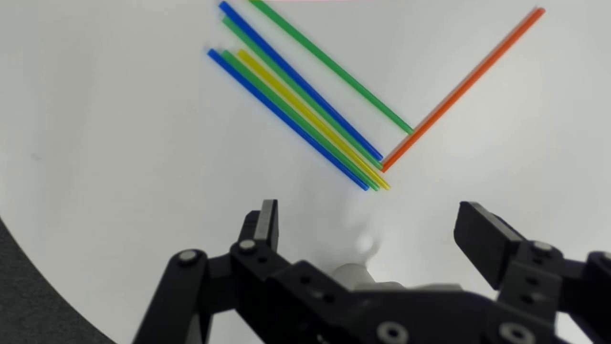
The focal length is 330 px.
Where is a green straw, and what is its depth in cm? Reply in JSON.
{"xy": [227, 22], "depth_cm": 32.8}
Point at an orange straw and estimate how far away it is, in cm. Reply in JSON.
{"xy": [423, 128], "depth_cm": 40.9}
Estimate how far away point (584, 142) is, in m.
0.452
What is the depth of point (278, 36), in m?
0.340
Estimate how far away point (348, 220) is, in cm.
45.4
